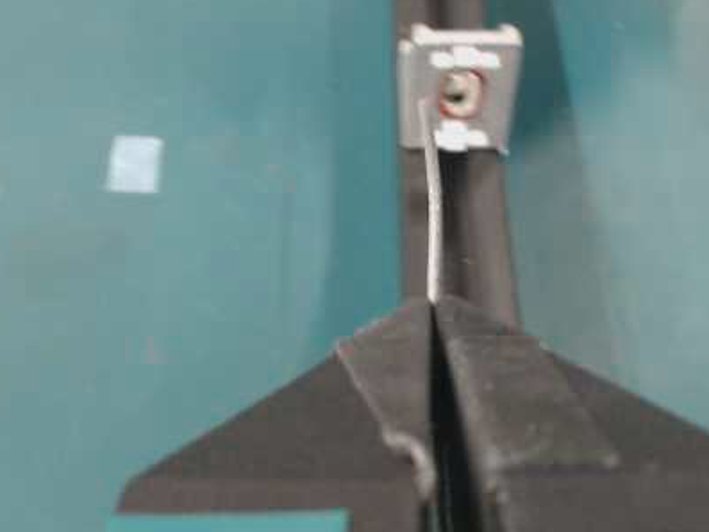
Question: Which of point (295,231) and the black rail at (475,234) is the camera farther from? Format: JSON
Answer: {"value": "point (295,231)"}

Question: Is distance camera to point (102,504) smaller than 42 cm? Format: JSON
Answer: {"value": true}

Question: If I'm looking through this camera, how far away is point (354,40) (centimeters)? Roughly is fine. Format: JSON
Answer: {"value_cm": 30}

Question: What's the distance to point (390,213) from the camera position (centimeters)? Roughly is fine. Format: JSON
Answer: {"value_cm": 27}

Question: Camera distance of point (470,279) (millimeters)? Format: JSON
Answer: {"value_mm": 209}

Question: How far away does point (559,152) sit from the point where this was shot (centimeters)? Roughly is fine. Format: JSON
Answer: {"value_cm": 28}

